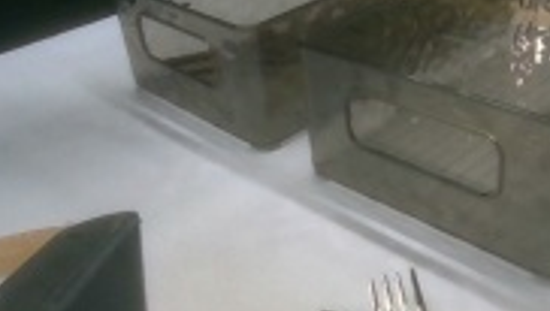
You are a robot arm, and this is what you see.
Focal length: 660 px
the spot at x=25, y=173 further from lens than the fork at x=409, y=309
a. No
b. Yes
b

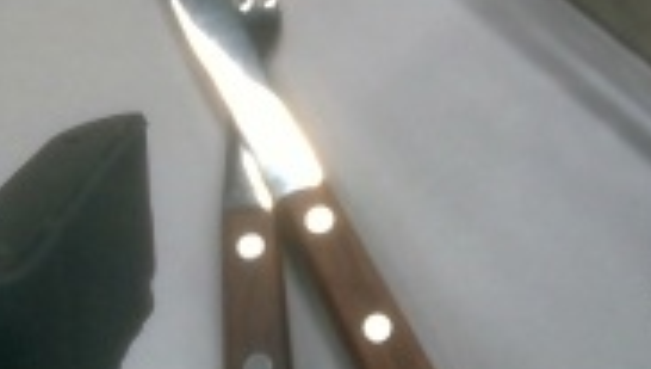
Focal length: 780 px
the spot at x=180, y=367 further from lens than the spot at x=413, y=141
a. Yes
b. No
b

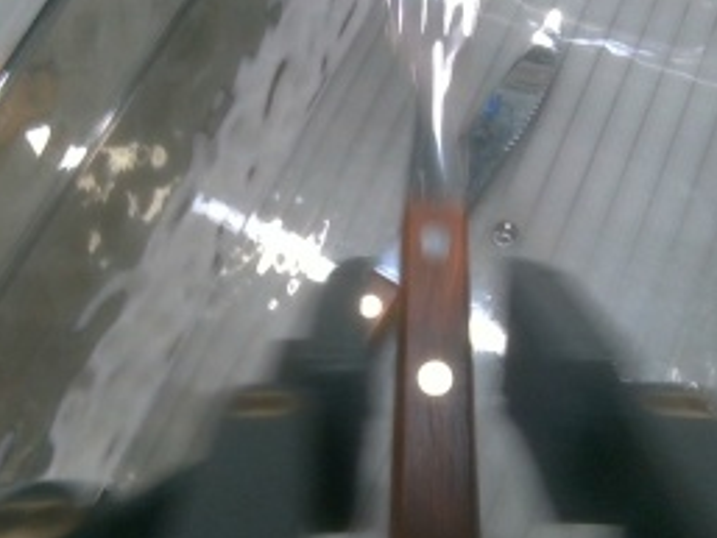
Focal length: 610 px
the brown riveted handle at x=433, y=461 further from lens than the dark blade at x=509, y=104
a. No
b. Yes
a

